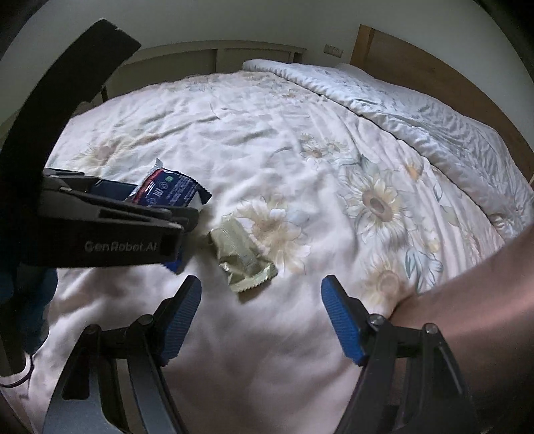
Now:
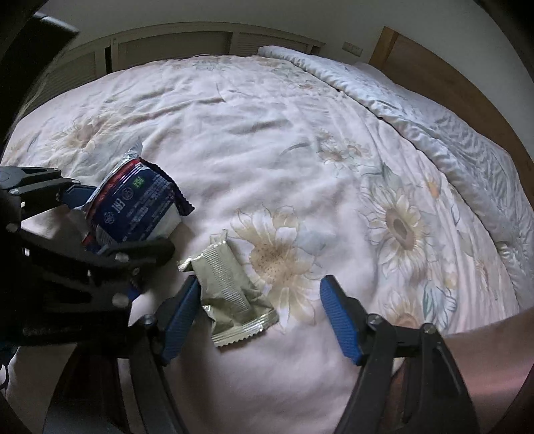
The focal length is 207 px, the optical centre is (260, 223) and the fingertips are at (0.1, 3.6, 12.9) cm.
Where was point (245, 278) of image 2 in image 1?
[249, 240]
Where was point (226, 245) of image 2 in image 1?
[234, 221]
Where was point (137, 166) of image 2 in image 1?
[165, 171]
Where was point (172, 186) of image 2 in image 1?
[193, 181]
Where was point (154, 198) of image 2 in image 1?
[183, 188]
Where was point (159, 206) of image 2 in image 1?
[188, 192]
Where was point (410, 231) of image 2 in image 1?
[387, 207]
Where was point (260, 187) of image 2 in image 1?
[255, 181]
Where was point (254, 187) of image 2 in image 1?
[251, 182]
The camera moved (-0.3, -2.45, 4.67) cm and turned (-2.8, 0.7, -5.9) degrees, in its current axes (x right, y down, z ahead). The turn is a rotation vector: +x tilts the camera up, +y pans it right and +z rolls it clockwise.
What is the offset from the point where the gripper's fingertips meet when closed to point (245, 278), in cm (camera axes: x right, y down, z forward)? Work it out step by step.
In image 1: (249, 240)
Lens distortion: small
Corrected for the turn = (249, 240) rotated by (2.8, -0.7, 5.9) degrees = (245, 229)
Shift in y = 229 - 278 = -49 px
Pixels from centre = 229 - 223 = 6 px
Depth = (focal length * move down - pixels from centre * move ahead) / shift = (207 * (-2.45) - 6 * 4.67) / (-49) = (-507.15 - 28.02) / (-49) = -535.17 / (-49) = 10.9 cm
Right of the camera = (x - centre x) * depth / focal length = (245 - 260) * 10.9 / 207 = -0.8 cm
Down from the camera = (y - centre y) * depth / focal length = (278 - 223) * 10.9 / 207 = 2.9 cm
From the fingertips = (right, down, depth) - fingertips = (-0.8, 2.9, 10.9) - (0.1, 3.6, 12.9) = (-0.9, -0.7, -2.0) cm
Between the fingers? maybe
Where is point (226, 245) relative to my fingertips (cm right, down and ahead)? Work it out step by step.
In image 1: (234, 221)
Lens distortion: small
Corrected for the turn = (234, 221) rotated by (2.8, -0.7, 5.9) degrees = (232, 208)
Shift in y = 208 - 245 = -37 px
Pixels from centre = 208 - 223 = -15 px
Depth = (focal length * move down - pixels from centre * move ahead) / shift = (207 * (-2.45) - (-15) * 4.67) / (-37) = (-507.15 - (-70.05)) / (-37) = -437.1 / (-37) = 11.8 cm
Right of the camera = (x - centre x) * depth / focal length = (226 - 260) * 11.8 / 207 = -1.9 cm
Down from the camera = (y - centre y) * depth / focal length = (245 - 223) * 11.8 / 207 = 1.3 cm
From the fingertips = (right, down, depth) - fingertips = (-1.9, 1.3, 11.8) - (0.1, 3.6, 12.9) = (-2.0, -2.3, -1.1) cm
Between the fingers? no
